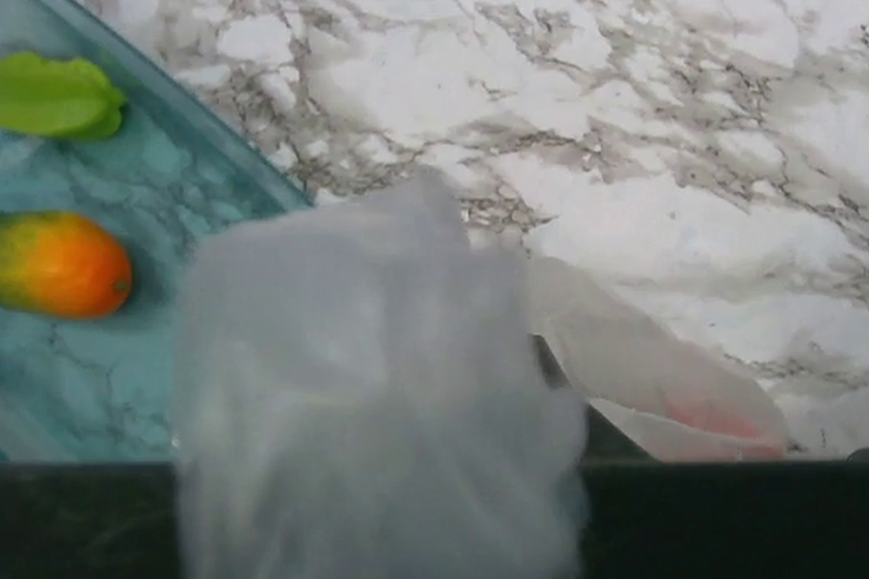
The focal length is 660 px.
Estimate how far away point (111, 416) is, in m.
0.409
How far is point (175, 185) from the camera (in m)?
0.442
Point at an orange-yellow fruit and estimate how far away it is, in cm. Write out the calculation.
Position in the image: (53, 263)
Endpoints: (56, 315), (58, 212)
Apparent size = √((58 − 56)² + (315 − 212)²) = 103 px
Actual size ≈ 6.2 cm
Depth = focal length × actual size / apparent size = 660 × 6.2 / 103 = 39.7 cm
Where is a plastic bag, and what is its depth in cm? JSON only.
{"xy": [681, 406], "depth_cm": 36.7}
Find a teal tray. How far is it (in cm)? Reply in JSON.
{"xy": [74, 389], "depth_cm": 41.5}
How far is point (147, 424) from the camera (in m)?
0.406
